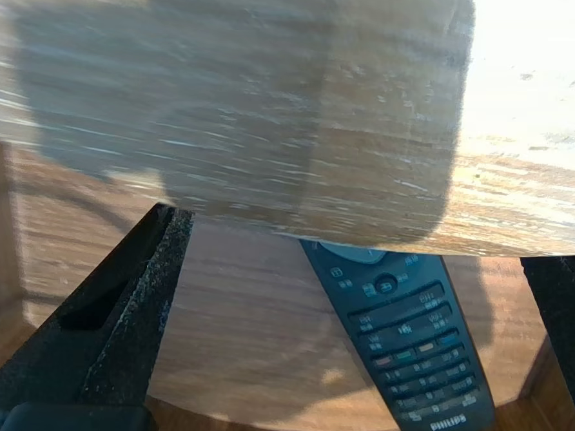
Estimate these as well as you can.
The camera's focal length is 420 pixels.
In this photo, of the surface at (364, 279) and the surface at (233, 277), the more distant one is the surface at (233, 277).
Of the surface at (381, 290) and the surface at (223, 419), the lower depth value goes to the surface at (381, 290).
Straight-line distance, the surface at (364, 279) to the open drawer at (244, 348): 8 centimeters.
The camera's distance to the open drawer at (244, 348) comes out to 20 centimeters.
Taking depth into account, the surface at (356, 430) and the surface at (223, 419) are 7 centimeters apart.
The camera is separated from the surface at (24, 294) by 20 centimeters.
